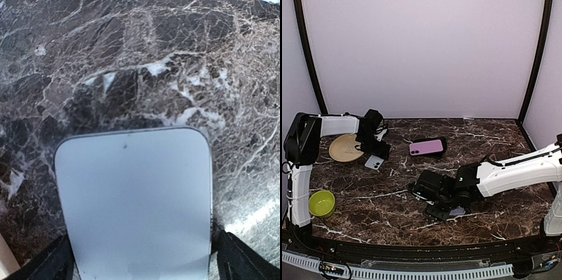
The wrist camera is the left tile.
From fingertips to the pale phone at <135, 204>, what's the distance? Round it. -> Around 1 in.
